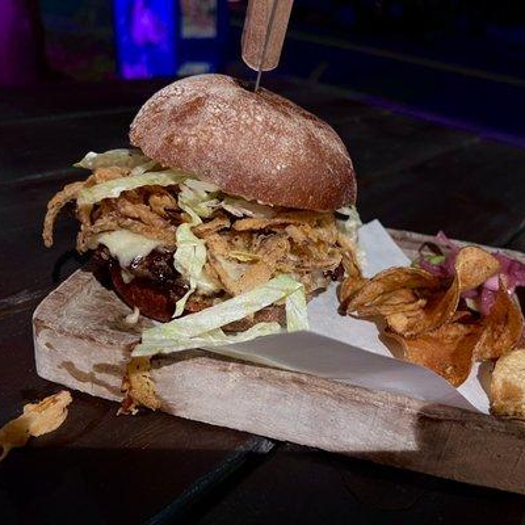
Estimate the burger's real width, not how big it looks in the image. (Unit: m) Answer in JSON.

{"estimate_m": 0.124}

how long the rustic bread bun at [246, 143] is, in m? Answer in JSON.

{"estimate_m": 0.107}

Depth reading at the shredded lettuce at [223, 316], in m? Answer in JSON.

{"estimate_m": 0.394}

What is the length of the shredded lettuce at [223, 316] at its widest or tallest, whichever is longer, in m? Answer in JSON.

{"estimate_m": 0.080}

